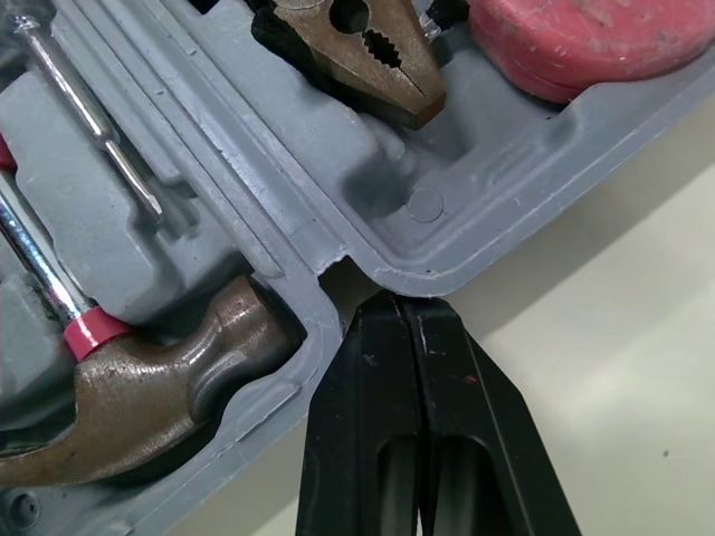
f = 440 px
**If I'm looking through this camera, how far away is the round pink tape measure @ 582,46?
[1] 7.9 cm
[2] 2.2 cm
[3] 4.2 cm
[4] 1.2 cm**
[1] 7.9 cm

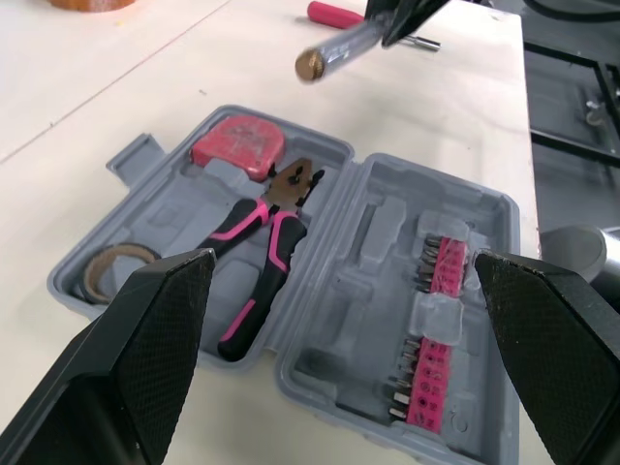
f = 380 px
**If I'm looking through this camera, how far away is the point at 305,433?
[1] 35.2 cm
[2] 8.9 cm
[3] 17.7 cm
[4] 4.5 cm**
[3] 17.7 cm

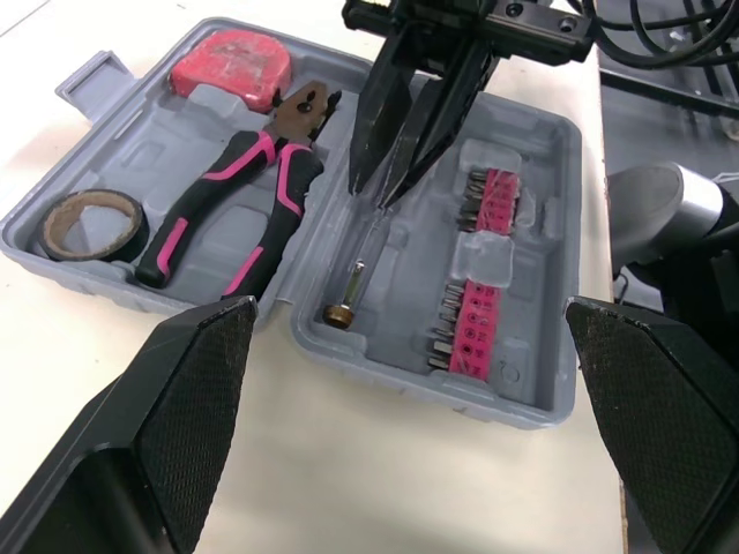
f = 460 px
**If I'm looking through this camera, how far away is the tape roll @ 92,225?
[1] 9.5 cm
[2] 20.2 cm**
[2] 20.2 cm

